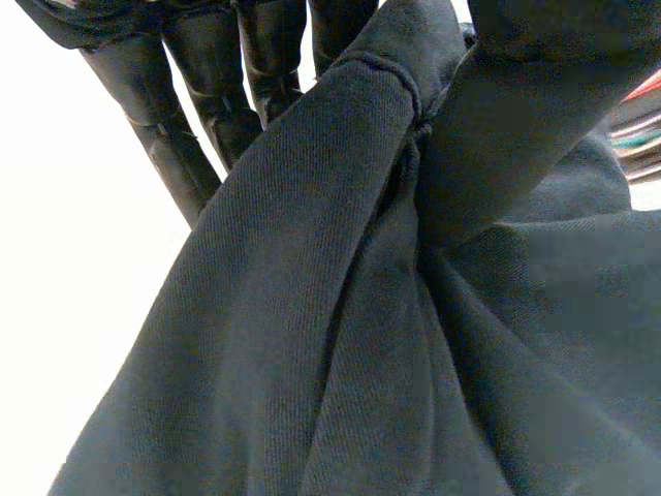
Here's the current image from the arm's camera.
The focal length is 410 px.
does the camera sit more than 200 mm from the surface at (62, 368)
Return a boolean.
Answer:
true
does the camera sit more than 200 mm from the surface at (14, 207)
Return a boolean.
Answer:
true
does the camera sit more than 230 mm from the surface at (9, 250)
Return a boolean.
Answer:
true
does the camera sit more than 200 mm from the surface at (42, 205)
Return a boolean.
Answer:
true
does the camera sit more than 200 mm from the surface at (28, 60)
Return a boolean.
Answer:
true
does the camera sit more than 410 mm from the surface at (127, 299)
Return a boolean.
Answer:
true
